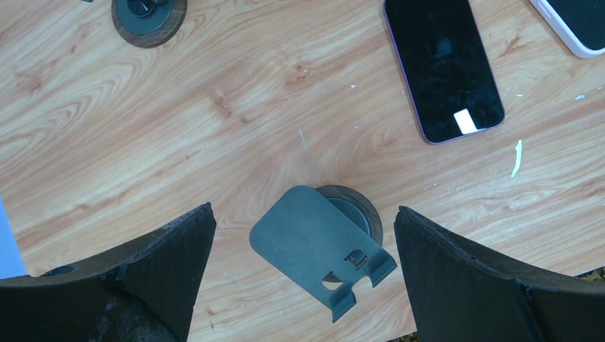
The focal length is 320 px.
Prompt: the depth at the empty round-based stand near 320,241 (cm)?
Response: 24.0 cm

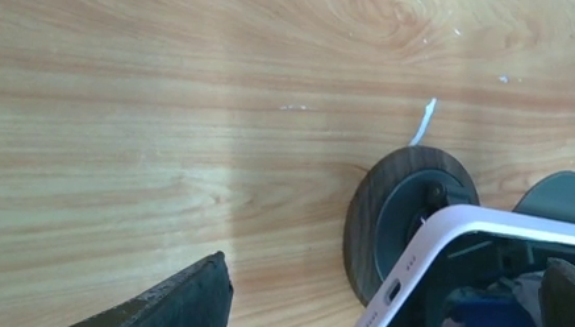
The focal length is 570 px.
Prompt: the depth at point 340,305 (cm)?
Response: 27.3 cm

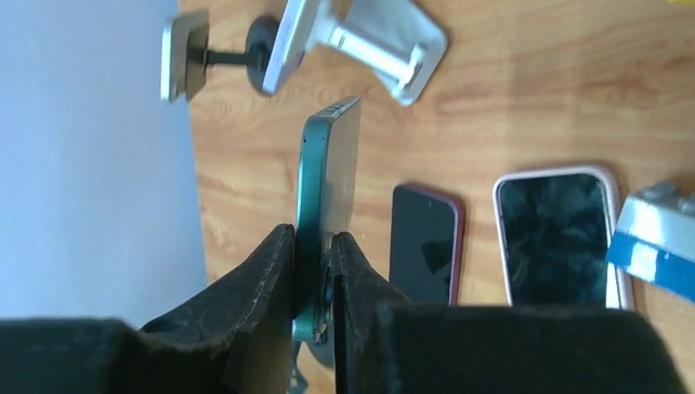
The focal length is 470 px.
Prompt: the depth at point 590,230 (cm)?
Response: 27.1 cm

